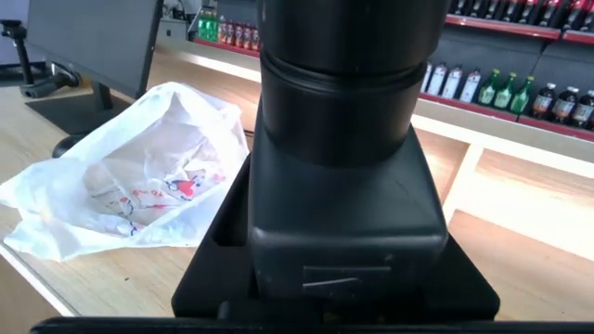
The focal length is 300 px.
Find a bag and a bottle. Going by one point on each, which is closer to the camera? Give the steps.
Bag: at (131, 191), depth ≈ 47.0 cm
Bottle: at (487, 91), depth ≈ 148.4 cm
Compare the depths: 47.0 < 148.4
Closer to the camera: bag
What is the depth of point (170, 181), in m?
0.512
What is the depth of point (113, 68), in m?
0.577
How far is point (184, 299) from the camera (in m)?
0.069
